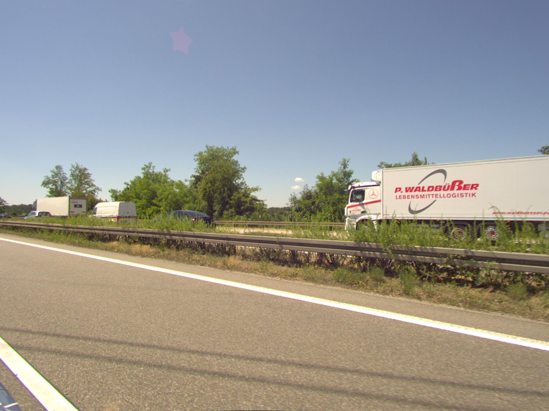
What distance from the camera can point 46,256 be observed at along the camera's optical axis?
427 inches

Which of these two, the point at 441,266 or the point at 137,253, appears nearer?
the point at 441,266

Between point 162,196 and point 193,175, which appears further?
point 193,175

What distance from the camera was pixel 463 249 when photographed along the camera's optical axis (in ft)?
20.7

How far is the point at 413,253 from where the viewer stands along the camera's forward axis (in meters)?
6.82

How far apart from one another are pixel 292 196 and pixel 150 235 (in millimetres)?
25495

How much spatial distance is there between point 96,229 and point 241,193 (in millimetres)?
27689

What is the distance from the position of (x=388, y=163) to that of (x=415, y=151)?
265cm

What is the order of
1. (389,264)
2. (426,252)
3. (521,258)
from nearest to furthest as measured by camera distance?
1. (521,258)
2. (426,252)
3. (389,264)

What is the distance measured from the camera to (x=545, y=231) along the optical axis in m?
5.93

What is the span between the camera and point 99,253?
449 inches

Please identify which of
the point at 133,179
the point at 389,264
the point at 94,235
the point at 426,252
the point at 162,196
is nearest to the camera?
the point at 426,252

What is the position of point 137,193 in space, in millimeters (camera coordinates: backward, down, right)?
(-55014, -1913, -22529)

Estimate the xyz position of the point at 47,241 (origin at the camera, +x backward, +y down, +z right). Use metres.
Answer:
(-16.59, 1.77, -11.42)

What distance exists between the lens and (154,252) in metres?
11.5

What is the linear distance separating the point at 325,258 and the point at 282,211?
88.0 ft

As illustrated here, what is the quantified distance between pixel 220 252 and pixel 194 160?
150 ft

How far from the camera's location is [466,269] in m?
6.37

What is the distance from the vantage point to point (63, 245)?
49.7ft

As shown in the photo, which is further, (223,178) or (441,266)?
(223,178)

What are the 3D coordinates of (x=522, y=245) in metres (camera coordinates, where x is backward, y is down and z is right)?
(-6.00, 0.64, 4.15)

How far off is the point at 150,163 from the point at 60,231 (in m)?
39.8

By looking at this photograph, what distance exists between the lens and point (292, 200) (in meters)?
36.8
